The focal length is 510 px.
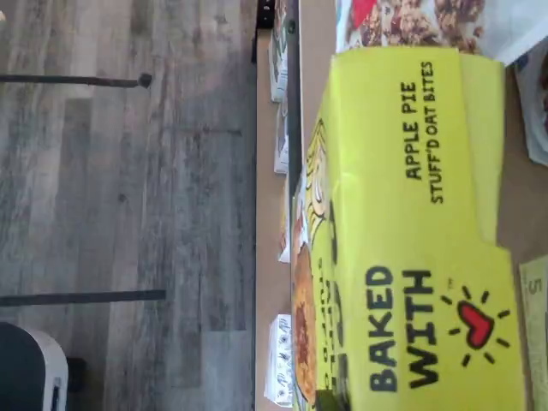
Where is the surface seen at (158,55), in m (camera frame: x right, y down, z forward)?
(-0.276, -0.359, 1.169)

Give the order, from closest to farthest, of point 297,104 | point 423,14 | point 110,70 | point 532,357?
point 423,14 < point 532,357 < point 297,104 < point 110,70

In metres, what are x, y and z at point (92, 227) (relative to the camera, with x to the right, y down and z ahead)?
(-0.377, 0.025, 1.033)

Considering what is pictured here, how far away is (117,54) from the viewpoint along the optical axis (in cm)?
116.0

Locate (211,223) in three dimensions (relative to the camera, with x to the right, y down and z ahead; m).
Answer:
(-0.143, 0.019, 1.060)

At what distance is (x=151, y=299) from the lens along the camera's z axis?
1001 millimetres

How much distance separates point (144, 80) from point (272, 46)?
311 mm

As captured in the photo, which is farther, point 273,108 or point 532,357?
point 273,108

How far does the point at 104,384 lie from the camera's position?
94.7 cm

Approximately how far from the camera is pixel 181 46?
3.874 ft

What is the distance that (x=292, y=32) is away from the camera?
1.248 feet

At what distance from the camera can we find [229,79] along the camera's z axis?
116.6 centimetres

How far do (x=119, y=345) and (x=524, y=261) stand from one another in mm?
819

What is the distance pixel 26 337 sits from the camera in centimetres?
64.9

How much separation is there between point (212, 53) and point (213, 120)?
0.557ft

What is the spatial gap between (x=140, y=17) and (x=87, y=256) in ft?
1.86

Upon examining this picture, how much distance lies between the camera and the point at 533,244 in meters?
0.33

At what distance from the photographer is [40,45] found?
1.15 meters

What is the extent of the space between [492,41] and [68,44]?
113.6cm

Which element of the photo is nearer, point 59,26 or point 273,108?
point 273,108

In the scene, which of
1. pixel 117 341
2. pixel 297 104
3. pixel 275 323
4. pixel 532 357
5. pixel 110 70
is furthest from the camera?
pixel 110 70

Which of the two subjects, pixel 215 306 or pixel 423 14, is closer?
pixel 423 14

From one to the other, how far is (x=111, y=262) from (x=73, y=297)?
0.309ft
